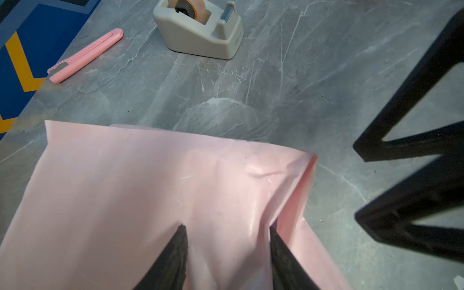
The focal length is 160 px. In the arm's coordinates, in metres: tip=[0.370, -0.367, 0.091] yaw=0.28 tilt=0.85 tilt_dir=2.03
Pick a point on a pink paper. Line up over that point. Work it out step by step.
Pink paper: pixel (119, 183)
Where the gripper would land: (224, 236)
Gap right in the image ≈ -0.072 m
Gap up in the image ≈ 0.030 m
Image right, in the arm's axes = (cos(yaw), sin(yaw)) = (cos(0.28), sin(0.28)) = (0.961, 0.276)
Image up, in the arm's axes = (-sin(yaw), cos(yaw)) = (-0.276, 0.961)
Move = gap right · image right + gap up · image up = -0.072 · (0.961, 0.276) + 0.030 · (-0.276, 0.961) = (-0.077, 0.009) m
Goal = tip + move = (0.370, -0.367) + (-0.077, 0.009) = (0.293, -0.358) m
Length of the move = √((-0.077)² + 0.009²) = 0.078 m
Already lined up (within 0.02 m)? 0.078 ≥ 0.02, so no
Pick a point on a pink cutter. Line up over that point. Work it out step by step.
Pink cutter: pixel (68, 67)
Where the gripper would land: (224, 236)
Gap right in the image ≈ -0.281 m
Gap up in the image ≈ 0.228 m
Image right, in the arm's axes = (cos(yaw), sin(yaw)) = (cos(0.28), sin(0.28)) = (0.961, 0.276)
Image up, in the arm's axes = (-sin(yaw), cos(yaw)) = (-0.276, 0.961)
Move = gap right · image right + gap up · image up = -0.281 · (0.961, 0.276) + 0.228 · (-0.276, 0.961) = (-0.333, 0.142) m
Goal = tip + move = (0.370, -0.367) + (-0.333, 0.142) = (0.037, -0.225) m
Length of the move = √((-0.333)² + 0.142²) = 0.362 m
Already lined up (within 0.02 m)? 0.362 ≥ 0.02, so no
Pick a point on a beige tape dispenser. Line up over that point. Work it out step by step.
Beige tape dispenser: pixel (200, 29)
Where the gripper would land: (224, 236)
Gap right in the image ≈ -0.038 m
Gap up in the image ≈ 0.218 m
Image right, in the arm's axes = (cos(yaw), sin(yaw)) = (cos(0.28), sin(0.28)) = (0.961, 0.276)
Image up, in the arm's axes = (-sin(yaw), cos(yaw)) = (-0.276, 0.961)
Move = gap right · image right + gap up · image up = -0.038 · (0.961, 0.276) + 0.218 · (-0.276, 0.961) = (-0.097, 0.199) m
Goal = tip + move = (0.370, -0.367) + (-0.097, 0.199) = (0.273, -0.168) m
Length of the move = √((-0.097)² + 0.199²) = 0.221 m
Already lined up (within 0.02 m)? 0.221 ≥ 0.02, so no
